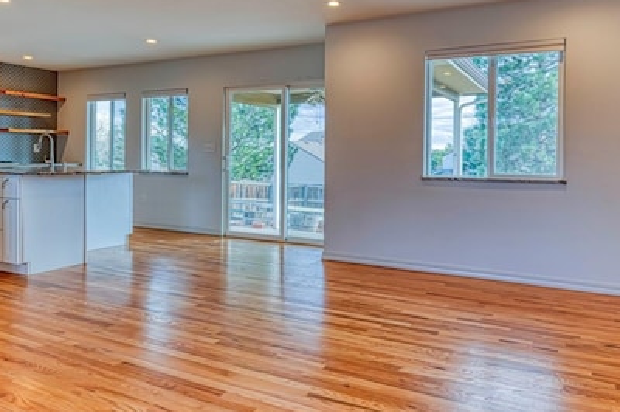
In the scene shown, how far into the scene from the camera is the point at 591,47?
3.87m

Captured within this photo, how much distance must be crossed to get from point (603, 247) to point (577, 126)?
99 cm

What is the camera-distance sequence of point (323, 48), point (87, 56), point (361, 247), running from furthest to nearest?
point (87, 56) → point (323, 48) → point (361, 247)

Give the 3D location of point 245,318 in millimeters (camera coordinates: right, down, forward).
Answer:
(-414, 724, 3385)

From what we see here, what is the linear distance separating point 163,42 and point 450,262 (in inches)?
168

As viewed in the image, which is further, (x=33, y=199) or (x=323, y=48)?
(x=323, y=48)

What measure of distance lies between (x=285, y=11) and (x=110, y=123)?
174 inches

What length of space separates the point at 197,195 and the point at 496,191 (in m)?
4.20

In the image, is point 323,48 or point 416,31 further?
point 323,48

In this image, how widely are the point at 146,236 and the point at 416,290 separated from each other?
13.3ft

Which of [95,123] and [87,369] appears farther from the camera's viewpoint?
[95,123]

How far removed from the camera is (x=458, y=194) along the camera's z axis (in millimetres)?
4513

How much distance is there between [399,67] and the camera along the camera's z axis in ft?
15.5

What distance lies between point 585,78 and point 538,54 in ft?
1.40

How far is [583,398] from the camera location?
88.0 inches

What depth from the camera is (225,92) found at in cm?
678

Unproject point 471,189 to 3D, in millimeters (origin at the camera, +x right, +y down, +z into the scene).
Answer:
(1447, -150, 4446)

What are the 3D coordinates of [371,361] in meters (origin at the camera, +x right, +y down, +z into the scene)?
(0.32, 0.80, 2.67)

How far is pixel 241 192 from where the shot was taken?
6800 mm

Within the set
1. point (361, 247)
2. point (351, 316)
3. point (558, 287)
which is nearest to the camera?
point (351, 316)

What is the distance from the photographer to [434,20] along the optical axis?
14.8 feet

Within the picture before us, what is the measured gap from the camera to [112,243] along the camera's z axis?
5854mm

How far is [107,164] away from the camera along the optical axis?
8082mm
